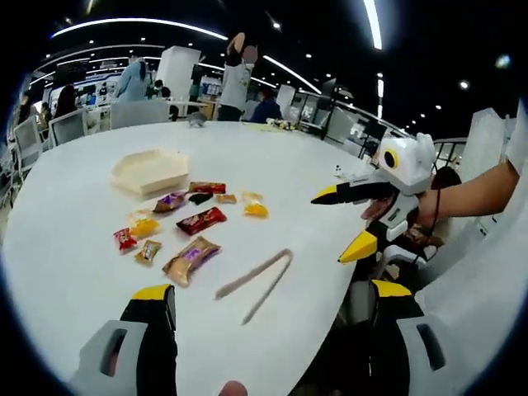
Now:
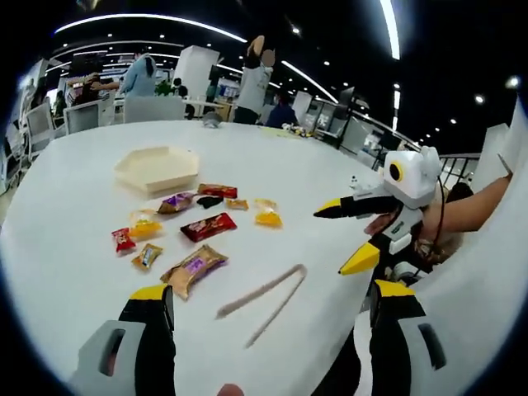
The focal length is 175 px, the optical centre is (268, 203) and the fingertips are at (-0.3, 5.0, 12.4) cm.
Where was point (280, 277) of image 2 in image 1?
[269, 261]
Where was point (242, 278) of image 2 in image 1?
[235, 263]
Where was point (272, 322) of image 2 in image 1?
[265, 300]
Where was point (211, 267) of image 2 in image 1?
[206, 256]
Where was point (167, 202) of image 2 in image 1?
[162, 201]
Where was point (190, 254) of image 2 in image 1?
[187, 245]
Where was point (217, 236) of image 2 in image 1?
[209, 228]
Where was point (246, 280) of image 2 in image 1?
[238, 265]
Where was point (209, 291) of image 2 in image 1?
[206, 276]
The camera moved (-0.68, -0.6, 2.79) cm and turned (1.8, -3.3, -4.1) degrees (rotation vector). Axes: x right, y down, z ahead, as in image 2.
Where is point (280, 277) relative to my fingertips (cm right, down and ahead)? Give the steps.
In image 1: (269, 261)
Lens distortion: small
Without the rotation = (269, 261) rotated by (-1.8, 3.3, 4.1) degrees = (275, 268)
Shift in y = 268 - 277 = -9 px, too small to triangulate
Depth: about 22.9 cm
Right of the camera: about 1.7 cm
Down from the camera: about 10.3 cm
From the fingertips = (right, down, depth) - fingertips = (1.7, 10.3, 22.9) - (-0.3, 5.0, 12.4) = (2.0, 5.3, 10.5) cm
Between the fingers? no
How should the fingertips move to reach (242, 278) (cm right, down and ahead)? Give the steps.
In image 1: (235, 263)
Lens distortion: too large to triangulate
Depth: about 21.1 cm
Right of the camera: about -3.4 cm
Down from the camera: about 9.7 cm
From the fingertips = (right, down, depth) - fingertips = (-3.4, 9.7, 21.1) - (-0.3, 5.0, 12.4) = (-3.1, 4.7, 8.7) cm
Between the fingers? no
